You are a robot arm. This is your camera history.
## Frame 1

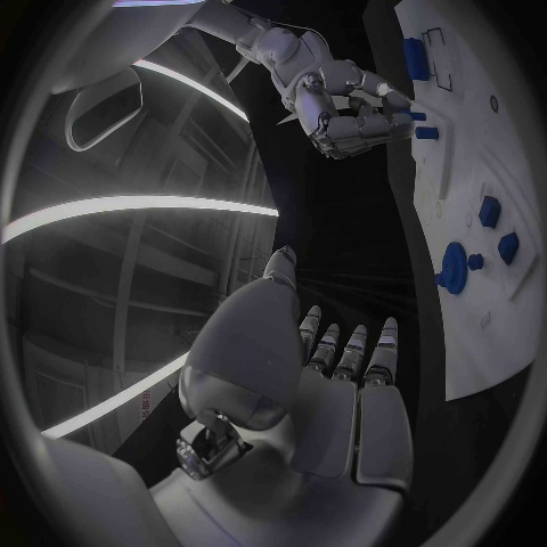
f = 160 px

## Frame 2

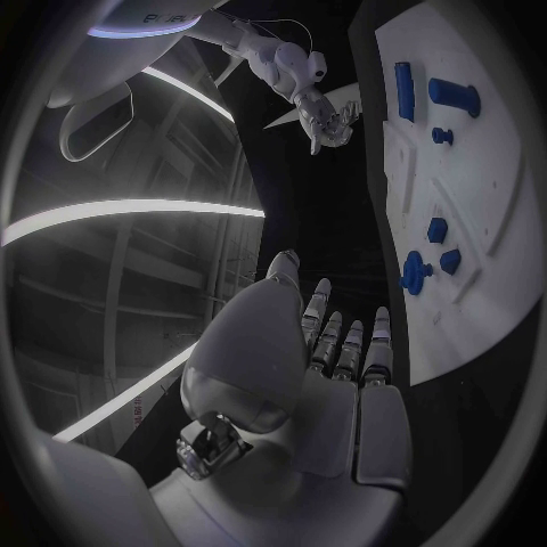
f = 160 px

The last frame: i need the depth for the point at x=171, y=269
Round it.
Around 73 inches
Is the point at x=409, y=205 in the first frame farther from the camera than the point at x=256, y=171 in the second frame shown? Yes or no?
No
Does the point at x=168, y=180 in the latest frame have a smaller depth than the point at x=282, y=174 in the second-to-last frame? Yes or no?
No
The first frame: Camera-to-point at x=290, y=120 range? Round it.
Around 41 inches
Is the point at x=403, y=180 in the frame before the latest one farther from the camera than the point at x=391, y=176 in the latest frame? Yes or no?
Yes
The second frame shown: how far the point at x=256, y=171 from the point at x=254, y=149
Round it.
Around 9 inches
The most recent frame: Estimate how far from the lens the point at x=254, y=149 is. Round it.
Around 55 inches
